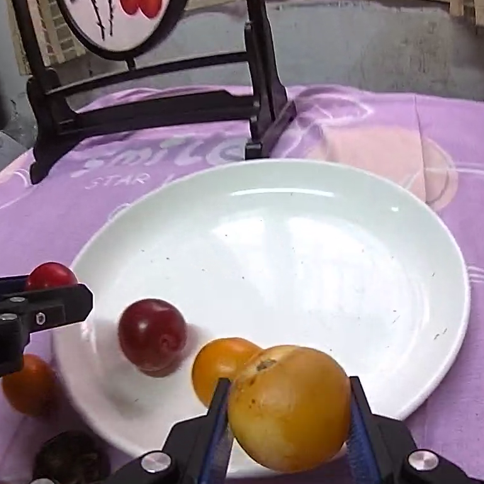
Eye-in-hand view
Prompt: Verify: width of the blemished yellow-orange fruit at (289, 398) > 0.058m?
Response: no

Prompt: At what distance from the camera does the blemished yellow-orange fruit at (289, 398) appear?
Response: approximately 0.091m

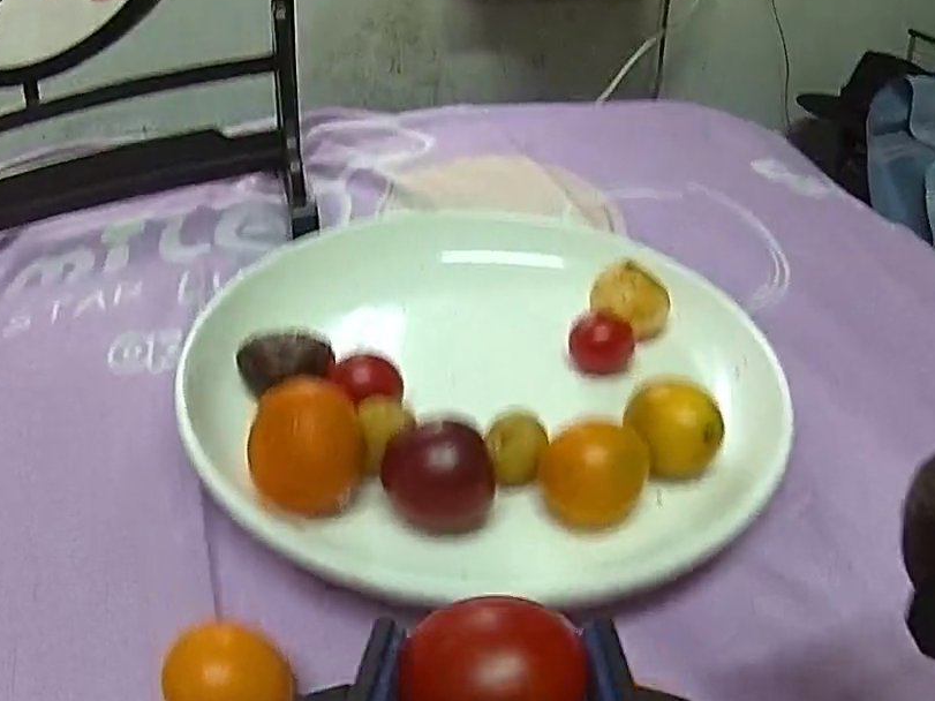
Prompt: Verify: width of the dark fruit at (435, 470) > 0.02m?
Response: yes

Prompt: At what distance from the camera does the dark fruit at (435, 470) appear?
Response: approximately 0.229m

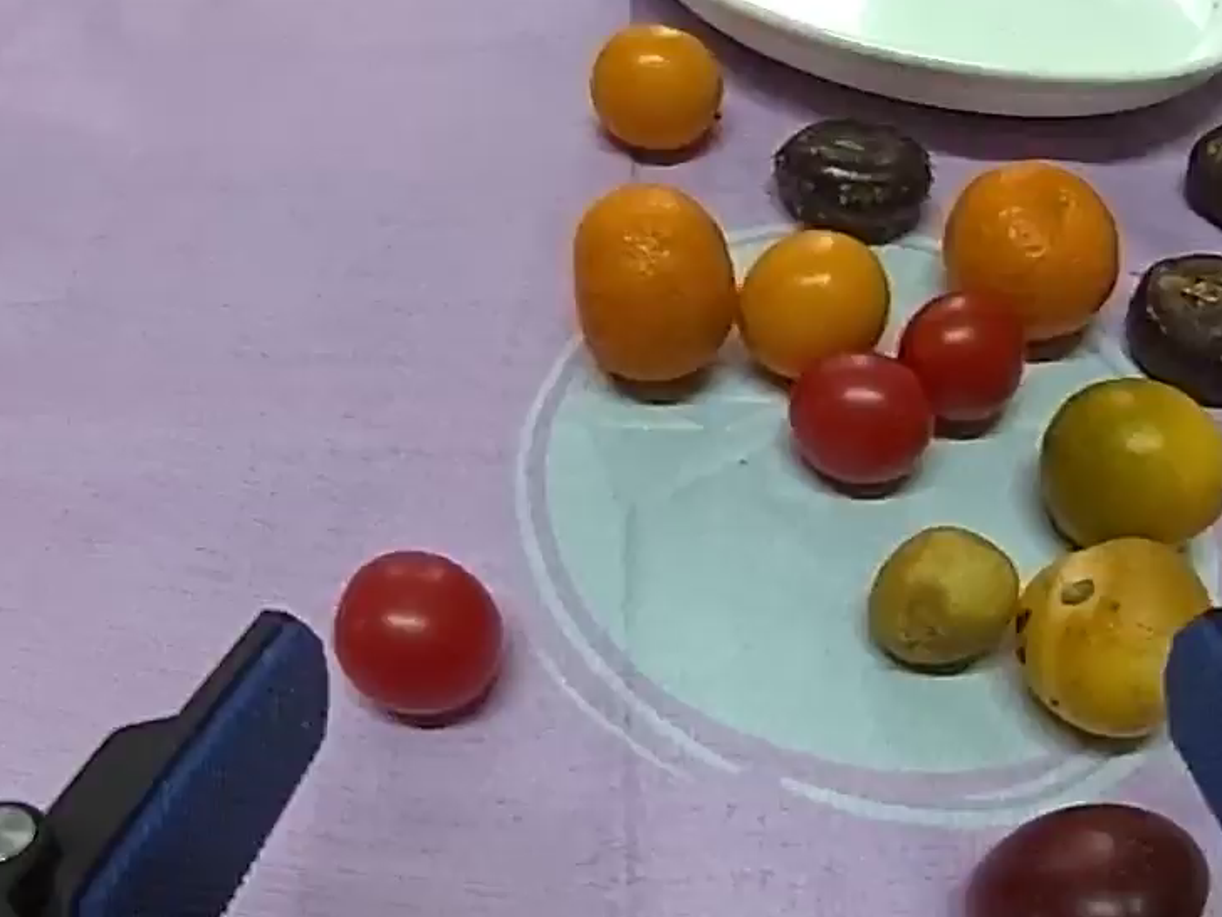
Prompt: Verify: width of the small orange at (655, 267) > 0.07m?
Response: no

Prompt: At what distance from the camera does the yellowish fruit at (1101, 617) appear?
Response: approximately 0.164m

